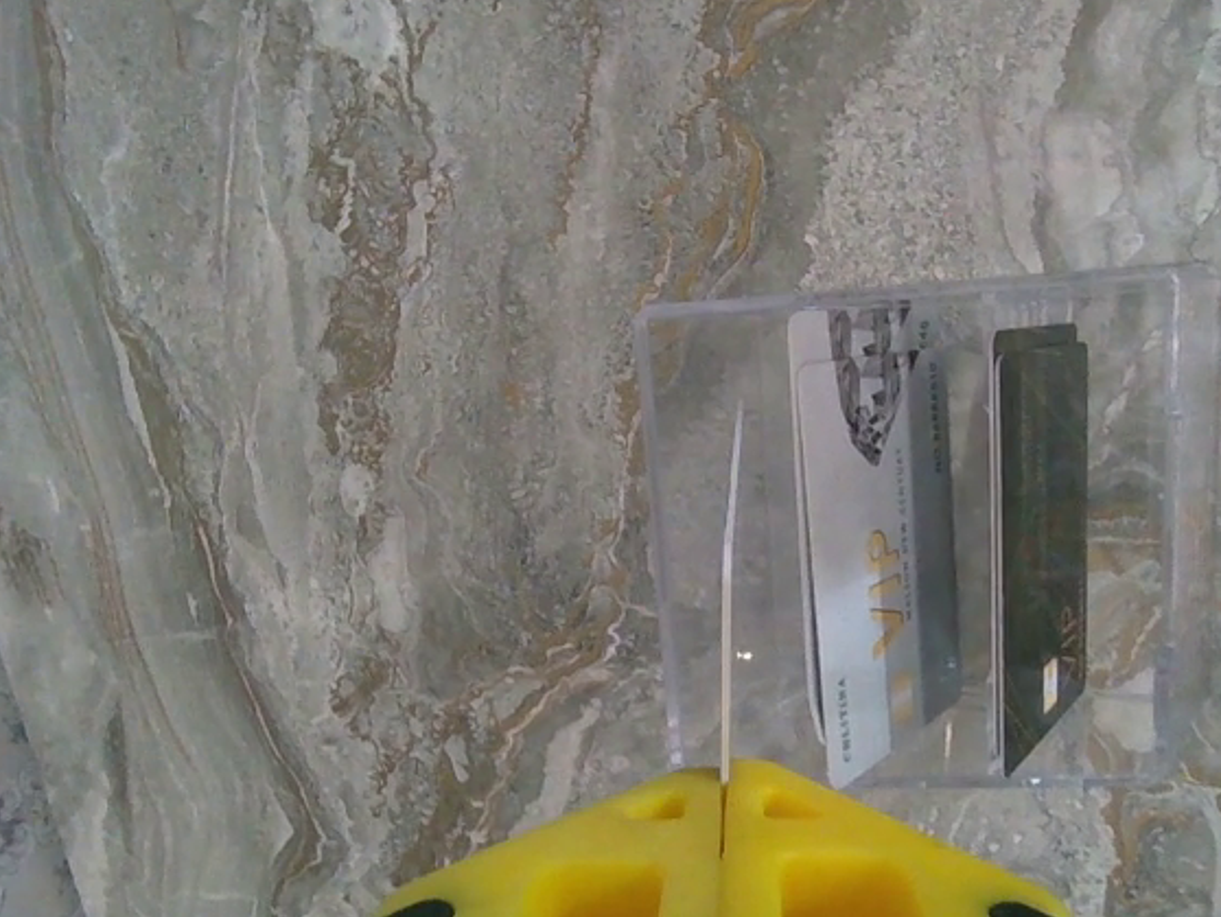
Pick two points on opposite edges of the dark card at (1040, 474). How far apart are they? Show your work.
Actual span ≈ 8.9 cm
Edges: (1040, 329), (1040, 740)
Span in pixels = 740 − 329 = 411 px
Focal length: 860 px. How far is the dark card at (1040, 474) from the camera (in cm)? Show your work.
Distance = focal length × actual span / span in pixels = 860 × 8.9 / 411 = 18.6 cm
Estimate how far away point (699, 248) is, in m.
0.226
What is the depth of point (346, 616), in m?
0.284
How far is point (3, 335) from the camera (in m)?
0.306
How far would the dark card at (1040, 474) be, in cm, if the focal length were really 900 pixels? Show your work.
Distance = focal length × actual span / span in pixels = 900 × 8.9 / 411 = 19.5 cm
